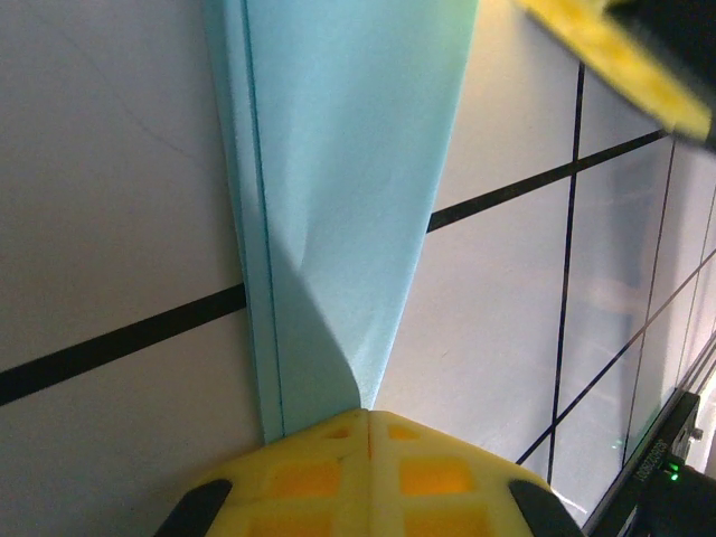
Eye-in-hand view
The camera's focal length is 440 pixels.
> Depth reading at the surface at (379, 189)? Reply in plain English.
Close to 0.083m.
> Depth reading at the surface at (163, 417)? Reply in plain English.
Close to 0.066m.
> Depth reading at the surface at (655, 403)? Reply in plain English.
Close to 0.290m.
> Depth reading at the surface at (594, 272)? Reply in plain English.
Close to 0.167m.
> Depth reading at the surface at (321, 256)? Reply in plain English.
Close to 0.077m.
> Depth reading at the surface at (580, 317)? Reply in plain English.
Close to 0.167m.
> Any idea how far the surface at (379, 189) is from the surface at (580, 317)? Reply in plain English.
approx 0.120m
